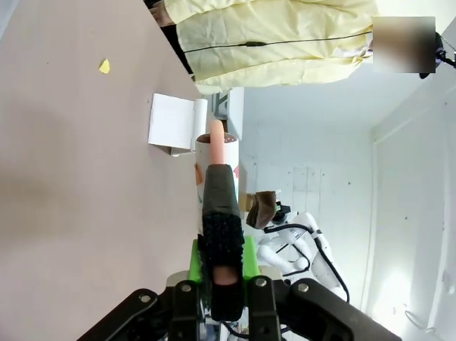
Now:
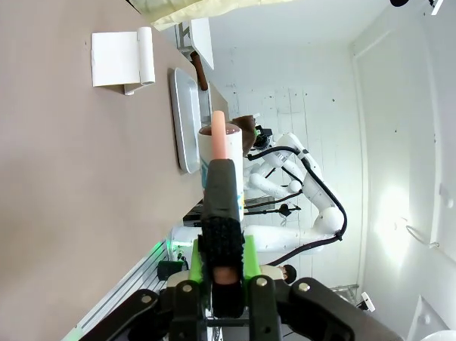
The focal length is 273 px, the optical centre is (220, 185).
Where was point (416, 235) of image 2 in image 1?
[414, 320]
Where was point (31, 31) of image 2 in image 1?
[109, 80]
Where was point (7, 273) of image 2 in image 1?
[48, 293]
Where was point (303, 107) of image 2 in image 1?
[319, 187]
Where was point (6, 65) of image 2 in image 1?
[85, 106]
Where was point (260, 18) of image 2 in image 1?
[290, 95]
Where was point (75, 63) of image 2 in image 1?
[137, 119]
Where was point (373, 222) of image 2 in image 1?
[373, 306]
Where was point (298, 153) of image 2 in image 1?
[312, 232]
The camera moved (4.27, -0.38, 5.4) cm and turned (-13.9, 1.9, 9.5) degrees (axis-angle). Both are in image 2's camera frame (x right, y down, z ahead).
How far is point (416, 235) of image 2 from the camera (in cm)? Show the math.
Same point in image 1: (414, 320)
Lens distortion: too large to triangulate
Depth by eye ≈ 258.0 cm
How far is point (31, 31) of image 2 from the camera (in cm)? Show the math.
Same point in image 1: (109, 80)
Lens distortion: too large to triangulate
Depth by eye ≈ 25.2 cm
